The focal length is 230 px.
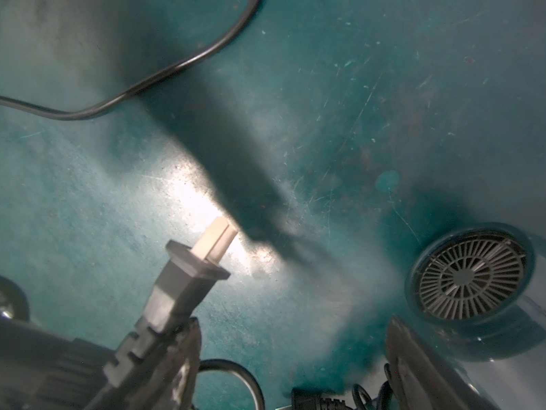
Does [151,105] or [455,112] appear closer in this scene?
[455,112]

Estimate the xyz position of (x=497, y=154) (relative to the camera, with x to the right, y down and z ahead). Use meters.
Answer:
(0.134, -0.028, 0.126)

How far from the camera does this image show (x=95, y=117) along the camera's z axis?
0.582 feet

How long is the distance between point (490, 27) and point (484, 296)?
0.13 metres

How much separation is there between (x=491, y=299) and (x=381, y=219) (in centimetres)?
6.6

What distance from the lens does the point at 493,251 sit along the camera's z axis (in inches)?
4.33

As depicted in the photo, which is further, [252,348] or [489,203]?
[252,348]

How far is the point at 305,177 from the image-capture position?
15.4cm

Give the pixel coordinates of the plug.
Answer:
[185,281]

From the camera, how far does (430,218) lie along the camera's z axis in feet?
0.47

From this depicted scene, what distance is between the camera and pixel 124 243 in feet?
0.67

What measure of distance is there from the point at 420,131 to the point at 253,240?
0.428 ft

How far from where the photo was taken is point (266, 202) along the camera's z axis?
0.542ft

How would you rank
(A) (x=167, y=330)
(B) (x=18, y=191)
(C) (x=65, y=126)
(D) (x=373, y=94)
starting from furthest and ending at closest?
(B) (x=18, y=191)
(C) (x=65, y=126)
(D) (x=373, y=94)
(A) (x=167, y=330)

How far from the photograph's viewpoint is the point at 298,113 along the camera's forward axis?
0.14m

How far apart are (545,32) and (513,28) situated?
0.02 m

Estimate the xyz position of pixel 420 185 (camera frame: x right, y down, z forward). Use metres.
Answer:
(0.094, -0.012, 0.140)

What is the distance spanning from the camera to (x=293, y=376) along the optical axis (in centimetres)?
20.3
